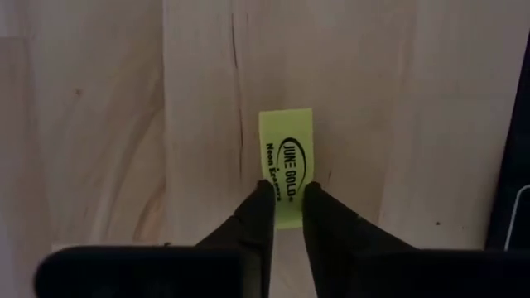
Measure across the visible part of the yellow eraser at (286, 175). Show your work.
True size ≈ 4.6 cm
Opposite edges: (285, 110), (288, 229)
Apparent size = sqrt((288 - 285)^2 + (229 - 110)^2) = 119 px
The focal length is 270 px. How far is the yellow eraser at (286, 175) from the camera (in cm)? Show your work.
Distance from the camera = focal length * true size / apparent size = 270 * 4.6 / 119 = 10.4 cm
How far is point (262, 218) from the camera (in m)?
0.074
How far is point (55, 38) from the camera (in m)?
0.090
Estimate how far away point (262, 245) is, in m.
0.061
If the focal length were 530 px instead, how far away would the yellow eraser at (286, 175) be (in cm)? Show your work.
Distance from the camera = focal length * true size / apparent size = 530 * 4.6 / 119 = 20.5 cm
